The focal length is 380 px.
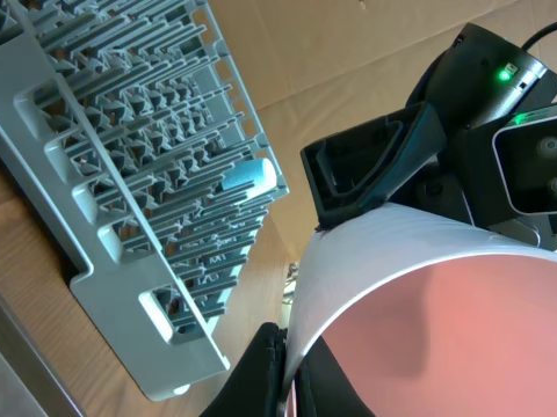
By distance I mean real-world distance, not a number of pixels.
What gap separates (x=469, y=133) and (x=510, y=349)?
0.317ft

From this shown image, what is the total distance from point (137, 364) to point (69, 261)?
4.78 inches

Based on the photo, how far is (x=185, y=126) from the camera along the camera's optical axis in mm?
639

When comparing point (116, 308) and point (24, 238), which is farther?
point (116, 308)

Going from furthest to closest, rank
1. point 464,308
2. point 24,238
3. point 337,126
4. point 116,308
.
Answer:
1. point 337,126
2. point 116,308
3. point 24,238
4. point 464,308

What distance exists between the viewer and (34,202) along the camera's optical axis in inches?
12.81

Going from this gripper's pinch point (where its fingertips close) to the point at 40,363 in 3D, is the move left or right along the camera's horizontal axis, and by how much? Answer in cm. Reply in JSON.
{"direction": "left", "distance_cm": 18.3}

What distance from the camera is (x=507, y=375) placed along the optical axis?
0.106 meters

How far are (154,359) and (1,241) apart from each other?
172mm

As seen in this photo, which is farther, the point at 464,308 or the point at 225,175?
the point at 225,175

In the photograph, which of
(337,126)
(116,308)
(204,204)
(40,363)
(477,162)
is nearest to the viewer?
(477,162)

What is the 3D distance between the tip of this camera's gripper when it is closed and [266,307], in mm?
685

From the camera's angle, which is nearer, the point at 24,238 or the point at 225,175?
the point at 24,238

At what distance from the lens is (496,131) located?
0.160 metres

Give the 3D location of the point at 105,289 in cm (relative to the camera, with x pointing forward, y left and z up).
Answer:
(34.2, 15.7, -7.3)

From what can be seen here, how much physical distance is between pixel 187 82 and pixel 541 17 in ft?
2.250

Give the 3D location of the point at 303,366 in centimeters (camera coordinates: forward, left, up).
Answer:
(6.9, -0.5, -2.9)

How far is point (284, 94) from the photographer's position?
0.833 metres

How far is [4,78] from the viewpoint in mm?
278

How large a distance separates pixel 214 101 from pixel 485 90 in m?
0.573

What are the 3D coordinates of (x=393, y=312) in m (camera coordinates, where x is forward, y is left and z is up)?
(0.137, -0.042, -0.038)

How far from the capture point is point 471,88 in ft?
0.698

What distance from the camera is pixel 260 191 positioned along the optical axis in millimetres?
680

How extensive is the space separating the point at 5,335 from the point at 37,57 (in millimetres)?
203

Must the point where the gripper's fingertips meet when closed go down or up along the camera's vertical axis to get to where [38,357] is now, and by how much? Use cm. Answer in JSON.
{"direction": "down", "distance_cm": 8.0}

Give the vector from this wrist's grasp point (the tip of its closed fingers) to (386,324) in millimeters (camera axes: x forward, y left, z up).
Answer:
(41, -39, -9)

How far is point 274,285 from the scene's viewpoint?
84.3 centimetres
